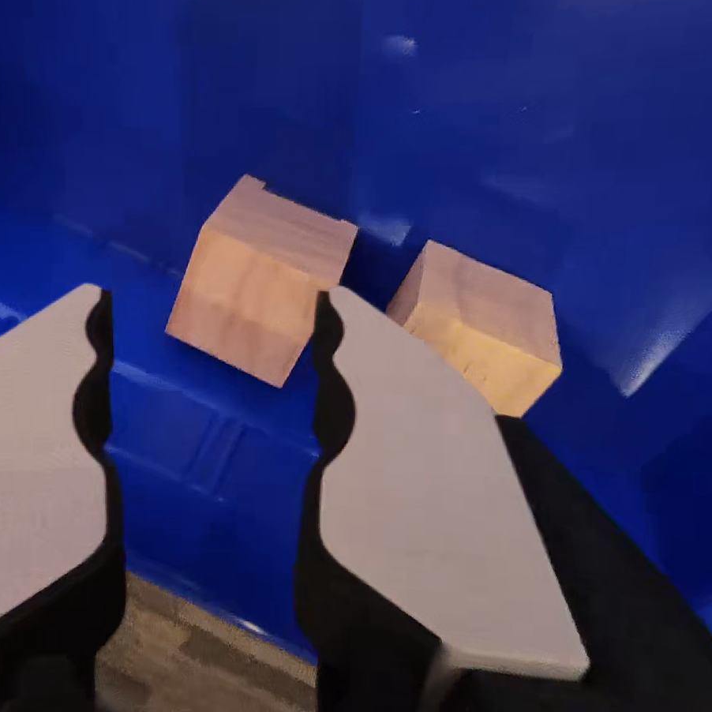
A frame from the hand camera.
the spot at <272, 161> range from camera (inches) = 7.3
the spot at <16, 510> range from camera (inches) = 2.7
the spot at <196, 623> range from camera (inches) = 68.2
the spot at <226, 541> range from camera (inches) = 6.1
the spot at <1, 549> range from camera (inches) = 2.5
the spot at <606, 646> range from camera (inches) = 2.8
